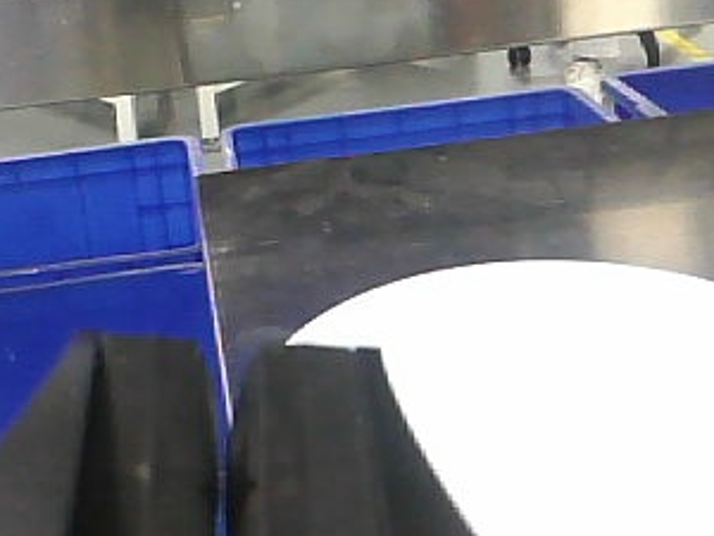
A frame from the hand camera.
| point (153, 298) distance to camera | 109.4 cm |
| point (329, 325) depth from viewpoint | 41.1 cm |
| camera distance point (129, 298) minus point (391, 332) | 67.1 cm |
